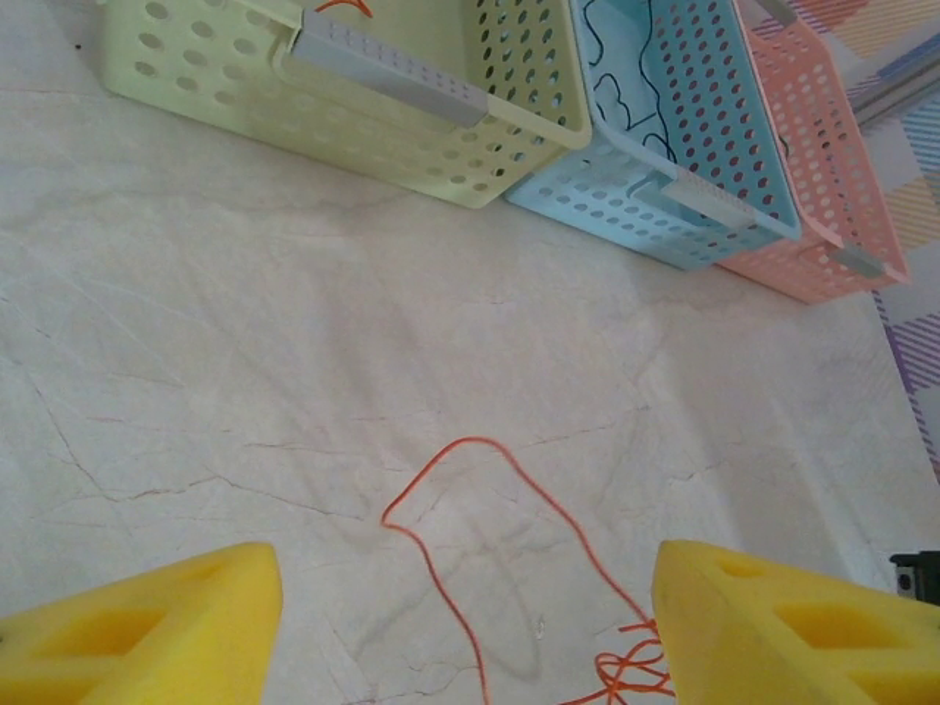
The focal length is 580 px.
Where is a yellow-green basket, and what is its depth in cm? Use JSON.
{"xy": [445, 99], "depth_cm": 22.8}
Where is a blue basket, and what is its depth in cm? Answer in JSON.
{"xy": [677, 179], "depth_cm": 31.3}
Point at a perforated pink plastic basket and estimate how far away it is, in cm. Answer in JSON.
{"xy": [846, 253], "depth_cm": 43.7}
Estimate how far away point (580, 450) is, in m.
0.324
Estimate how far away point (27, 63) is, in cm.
22.0
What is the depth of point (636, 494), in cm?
33.8
